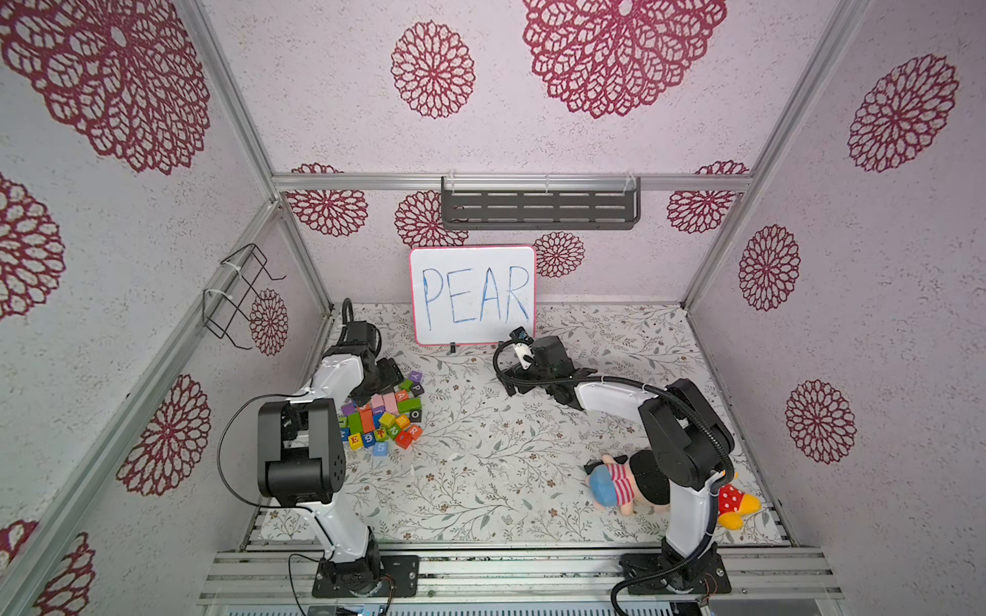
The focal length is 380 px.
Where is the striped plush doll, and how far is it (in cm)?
(612, 484), 80.7 cm
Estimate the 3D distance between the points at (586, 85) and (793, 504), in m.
1.027
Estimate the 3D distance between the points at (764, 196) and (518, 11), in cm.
71.5
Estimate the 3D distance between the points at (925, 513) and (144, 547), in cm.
124.9
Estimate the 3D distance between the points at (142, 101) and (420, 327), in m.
0.687
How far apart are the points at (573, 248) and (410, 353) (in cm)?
57.3
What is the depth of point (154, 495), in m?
0.640
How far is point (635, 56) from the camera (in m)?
0.765
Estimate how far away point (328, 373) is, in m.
0.610
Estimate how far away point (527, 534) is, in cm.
80.9
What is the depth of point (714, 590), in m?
0.734
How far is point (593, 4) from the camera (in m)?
0.703
